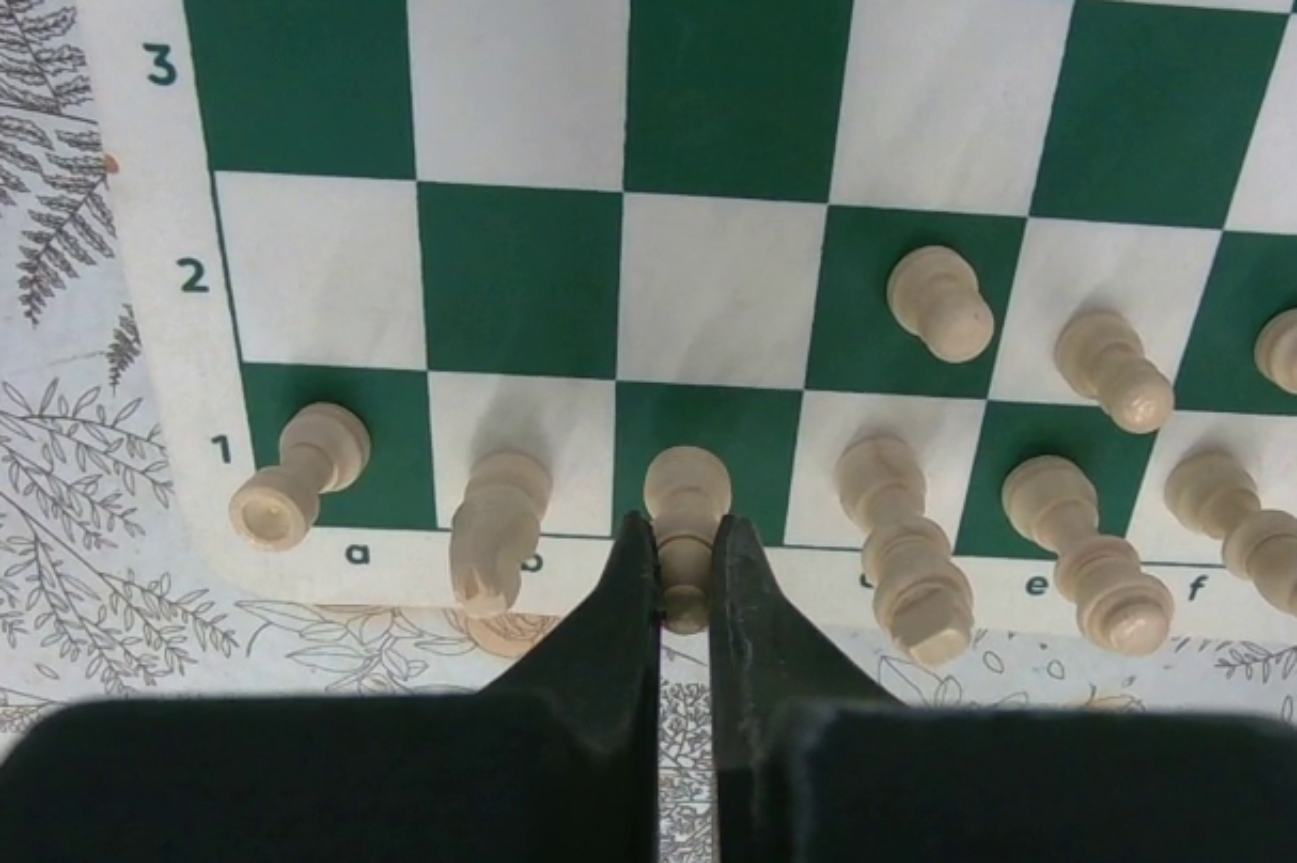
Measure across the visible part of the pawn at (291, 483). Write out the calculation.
Actual size ~ 3.2 cm
Endpoints: (245, 537), (353, 415)
Size in the image = sqrt((353 - 245)**2 + (537 - 415)**2) = 163 px
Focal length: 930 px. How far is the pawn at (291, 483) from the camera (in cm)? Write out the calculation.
Depth = focal length * actual size / size in the image = 930 * 3.2 / 163 = 18.3 cm
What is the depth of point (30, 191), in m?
0.167
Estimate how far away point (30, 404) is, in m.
0.186
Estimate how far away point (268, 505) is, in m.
0.162
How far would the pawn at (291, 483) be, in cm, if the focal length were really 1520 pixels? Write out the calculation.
Depth = focal length * actual size / size in the image = 1520 * 3.2 / 163 = 29.8 cm
